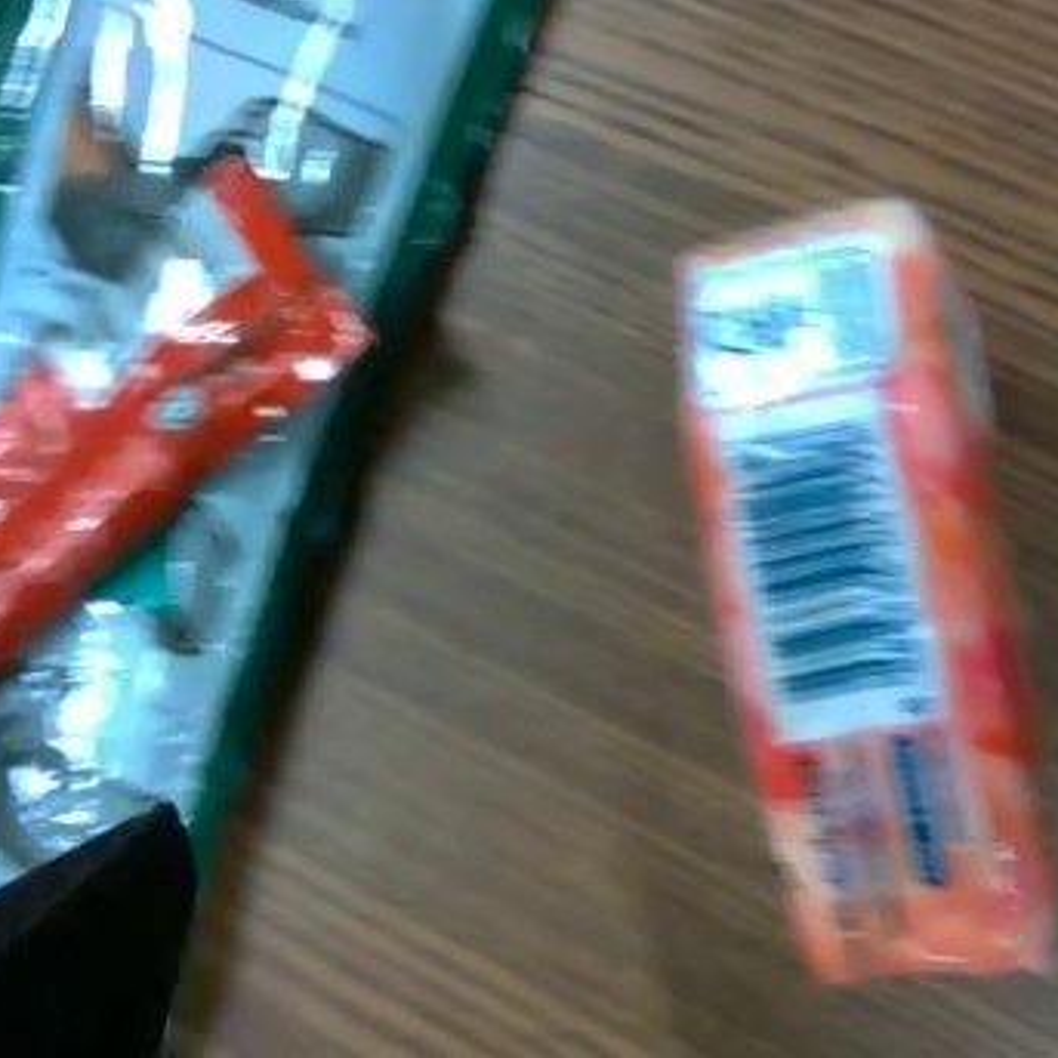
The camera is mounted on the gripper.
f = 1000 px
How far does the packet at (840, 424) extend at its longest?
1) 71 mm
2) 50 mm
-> 1)
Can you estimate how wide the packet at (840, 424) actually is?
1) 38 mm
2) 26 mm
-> 2)
